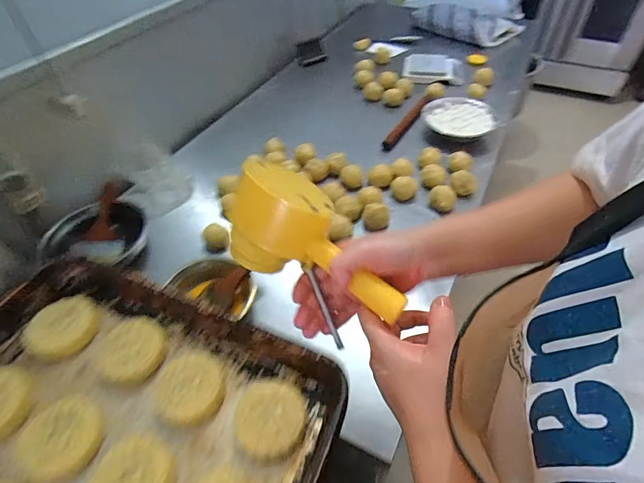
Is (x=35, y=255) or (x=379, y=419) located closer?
(x=379, y=419)

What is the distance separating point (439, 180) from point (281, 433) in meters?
0.66

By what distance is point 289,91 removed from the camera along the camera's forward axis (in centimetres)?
130.7

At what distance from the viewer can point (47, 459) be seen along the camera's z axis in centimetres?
35.4

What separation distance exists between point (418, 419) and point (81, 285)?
43.8 cm

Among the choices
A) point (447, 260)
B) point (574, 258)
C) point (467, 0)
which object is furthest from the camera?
point (467, 0)

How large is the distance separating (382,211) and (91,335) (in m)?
0.55

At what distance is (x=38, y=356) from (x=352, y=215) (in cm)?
55.0

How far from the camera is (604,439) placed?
0.19 meters

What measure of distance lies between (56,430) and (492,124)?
1.05 meters

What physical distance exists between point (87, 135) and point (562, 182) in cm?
86.3

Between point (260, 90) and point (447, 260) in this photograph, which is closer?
point (447, 260)

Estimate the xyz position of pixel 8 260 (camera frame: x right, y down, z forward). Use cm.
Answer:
(-38.7, 2.2, 48.0)

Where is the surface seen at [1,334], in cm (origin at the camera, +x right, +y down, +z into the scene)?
(-36.6, 10.6, 44.7)

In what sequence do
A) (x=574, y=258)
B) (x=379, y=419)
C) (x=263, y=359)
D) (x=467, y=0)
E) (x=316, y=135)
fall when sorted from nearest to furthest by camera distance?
(x=574, y=258), (x=263, y=359), (x=379, y=419), (x=316, y=135), (x=467, y=0)

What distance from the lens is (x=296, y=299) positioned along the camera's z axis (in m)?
0.39

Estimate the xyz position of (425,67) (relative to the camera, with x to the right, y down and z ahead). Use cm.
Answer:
(33.6, -56.0, 119.3)

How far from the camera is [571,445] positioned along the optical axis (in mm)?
203

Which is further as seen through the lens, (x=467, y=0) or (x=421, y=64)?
(x=467, y=0)

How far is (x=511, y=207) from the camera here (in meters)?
0.37

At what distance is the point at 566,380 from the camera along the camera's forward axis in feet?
0.74

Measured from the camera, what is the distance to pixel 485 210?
37.6 centimetres

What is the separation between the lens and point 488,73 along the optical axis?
3.962 ft
